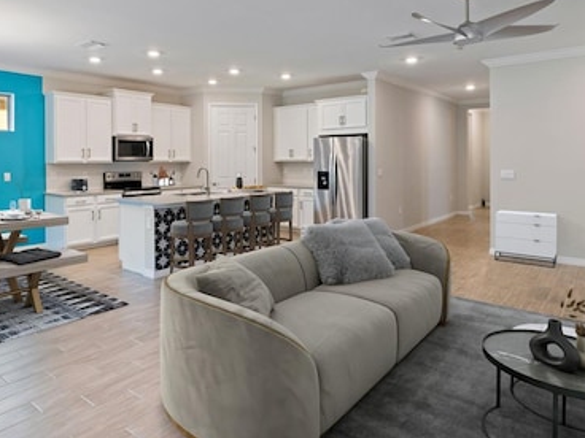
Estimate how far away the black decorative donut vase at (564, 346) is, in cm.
217.0
